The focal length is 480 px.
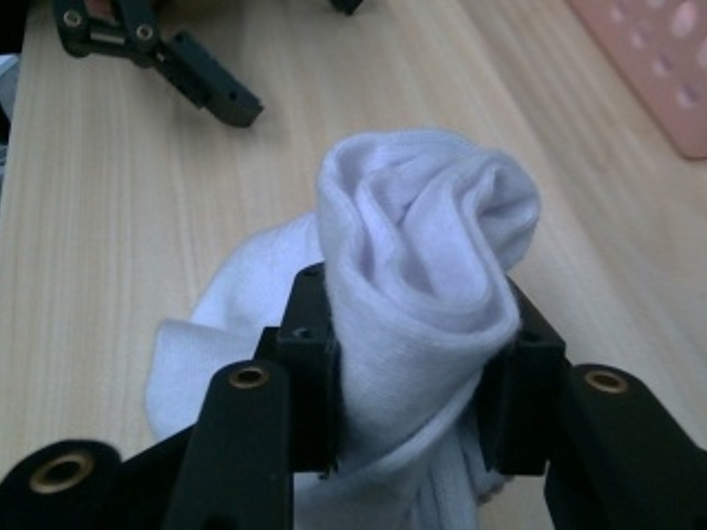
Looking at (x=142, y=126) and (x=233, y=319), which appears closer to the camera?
(x=233, y=319)

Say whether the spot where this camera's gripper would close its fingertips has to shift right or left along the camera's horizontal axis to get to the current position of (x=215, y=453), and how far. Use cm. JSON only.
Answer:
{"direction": "left", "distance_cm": 2.4}

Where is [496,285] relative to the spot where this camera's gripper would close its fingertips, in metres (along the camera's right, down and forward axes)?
(0.014, -0.003, -0.036)

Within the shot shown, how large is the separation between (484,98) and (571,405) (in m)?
0.156

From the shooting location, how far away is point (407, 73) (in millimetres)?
207

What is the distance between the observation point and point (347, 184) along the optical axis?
8.8 cm

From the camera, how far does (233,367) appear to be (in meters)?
0.071

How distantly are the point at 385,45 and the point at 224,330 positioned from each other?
15.4 centimetres

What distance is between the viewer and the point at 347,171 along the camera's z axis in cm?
9.0

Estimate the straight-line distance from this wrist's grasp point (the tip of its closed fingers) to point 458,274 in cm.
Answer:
3.7

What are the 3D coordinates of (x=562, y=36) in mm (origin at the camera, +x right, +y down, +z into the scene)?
(88, -97, 202)

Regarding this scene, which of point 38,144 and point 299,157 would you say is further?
point 38,144

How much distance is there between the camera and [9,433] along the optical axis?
0.159 meters

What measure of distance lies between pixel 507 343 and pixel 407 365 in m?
0.016

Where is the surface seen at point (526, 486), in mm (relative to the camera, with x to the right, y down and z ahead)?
(47, 60, 128)

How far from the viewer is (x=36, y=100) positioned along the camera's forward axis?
0.237 meters

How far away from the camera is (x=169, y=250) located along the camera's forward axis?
18.3 cm

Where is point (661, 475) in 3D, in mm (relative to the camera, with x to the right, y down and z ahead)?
(33, 23, 51)

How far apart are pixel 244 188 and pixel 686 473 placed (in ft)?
0.556

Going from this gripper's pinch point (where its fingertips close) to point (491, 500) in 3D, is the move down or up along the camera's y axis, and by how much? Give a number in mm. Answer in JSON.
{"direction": "down", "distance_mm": 55}

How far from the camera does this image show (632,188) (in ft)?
0.541

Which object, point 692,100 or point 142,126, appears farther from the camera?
point 142,126

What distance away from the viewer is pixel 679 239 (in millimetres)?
154

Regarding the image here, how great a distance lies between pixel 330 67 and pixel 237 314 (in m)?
0.135

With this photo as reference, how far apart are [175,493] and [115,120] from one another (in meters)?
0.216

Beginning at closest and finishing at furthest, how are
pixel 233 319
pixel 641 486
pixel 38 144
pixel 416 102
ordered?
pixel 641 486 → pixel 233 319 → pixel 416 102 → pixel 38 144

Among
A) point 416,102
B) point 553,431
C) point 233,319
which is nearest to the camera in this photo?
point 553,431
